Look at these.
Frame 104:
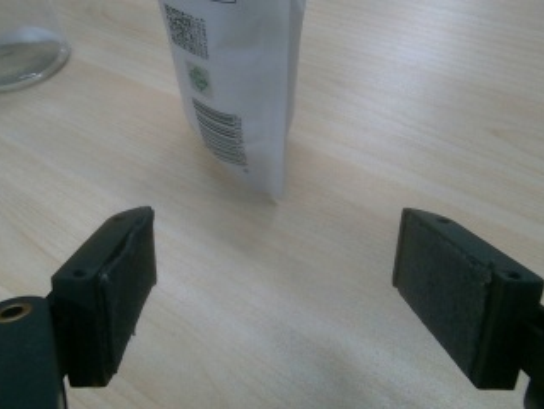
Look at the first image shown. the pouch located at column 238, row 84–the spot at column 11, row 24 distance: 18.3 centimeters
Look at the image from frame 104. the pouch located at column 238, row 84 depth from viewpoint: 13.0 centimeters
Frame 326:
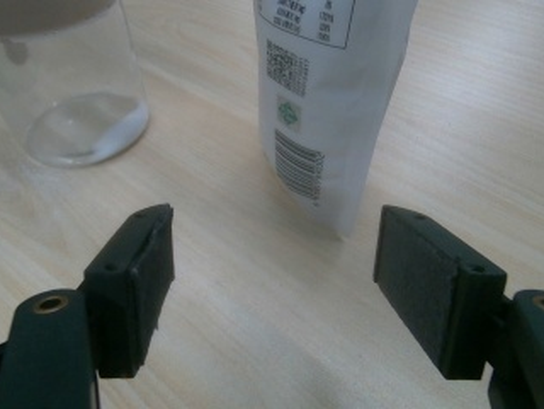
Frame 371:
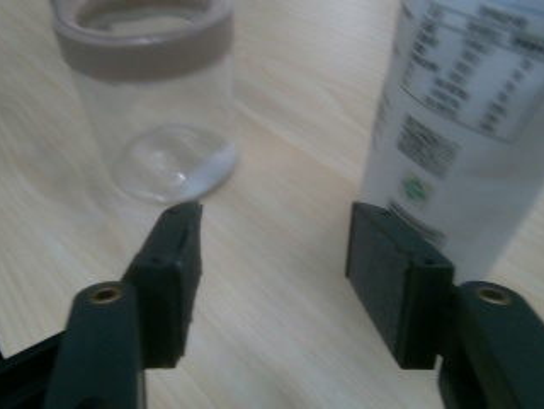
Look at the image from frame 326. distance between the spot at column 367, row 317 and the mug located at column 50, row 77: 17.4 centimeters
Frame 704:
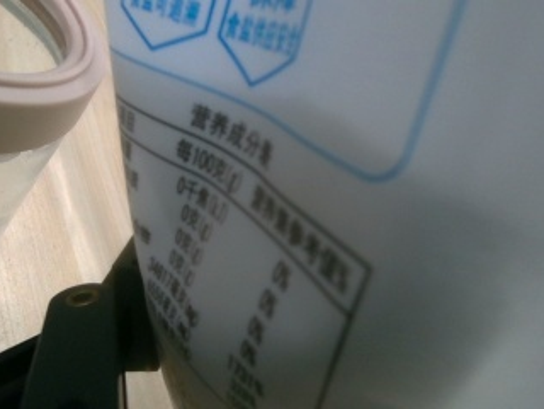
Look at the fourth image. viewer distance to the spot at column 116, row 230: 18.1 centimeters
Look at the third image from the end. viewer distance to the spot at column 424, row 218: 9.0 centimeters
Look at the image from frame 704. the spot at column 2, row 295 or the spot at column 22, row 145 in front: the spot at column 22, row 145
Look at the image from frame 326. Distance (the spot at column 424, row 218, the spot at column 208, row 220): 11.3 centimeters
